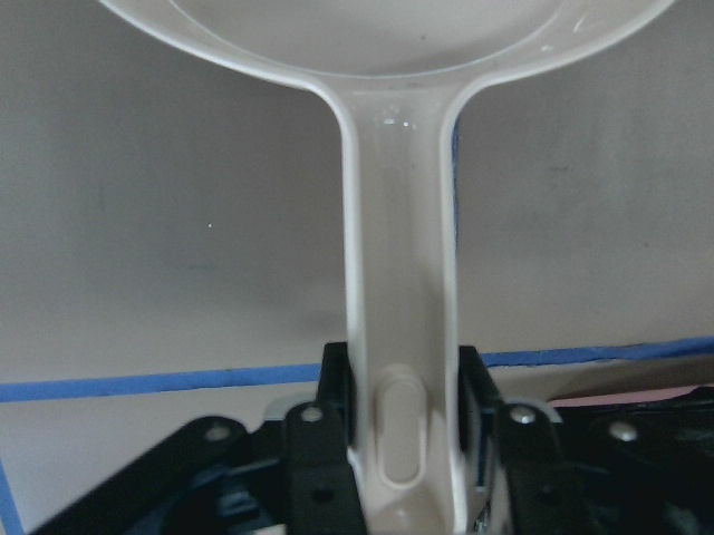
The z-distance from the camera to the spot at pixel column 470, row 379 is 13.3cm.
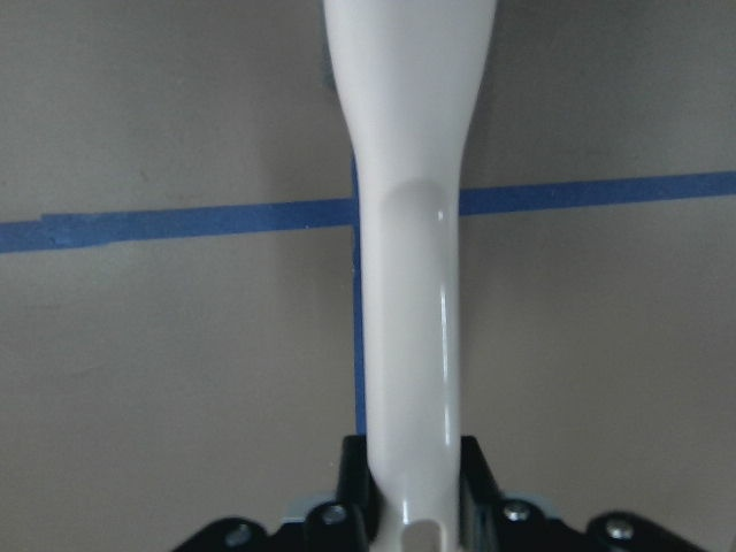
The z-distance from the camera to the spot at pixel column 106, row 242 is 17.1cm.
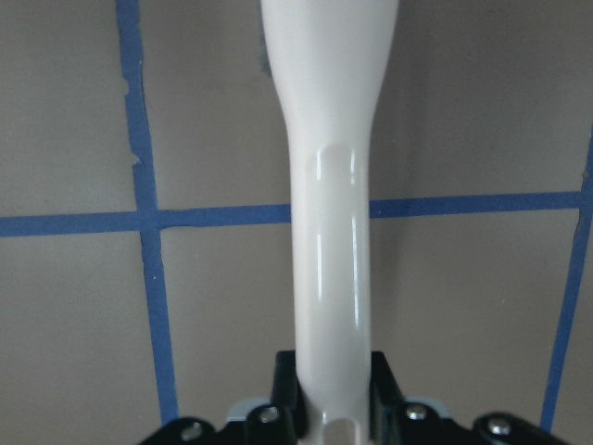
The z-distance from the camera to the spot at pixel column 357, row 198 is 13.2cm.
